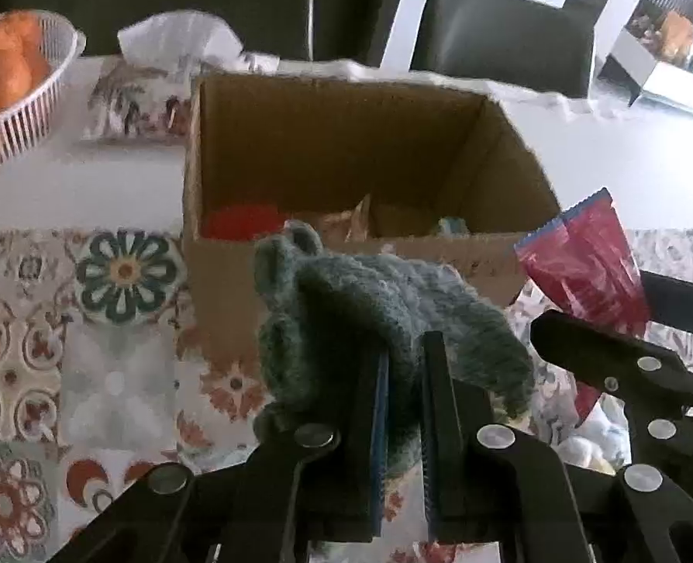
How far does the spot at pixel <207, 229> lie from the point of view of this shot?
32.4 cm
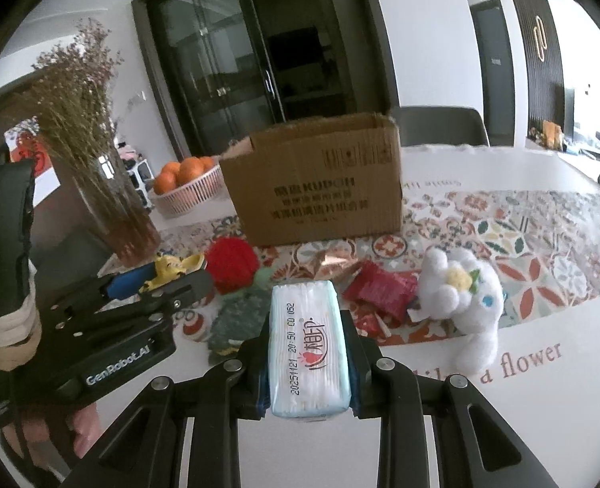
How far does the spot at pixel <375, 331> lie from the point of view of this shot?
21.2 cm
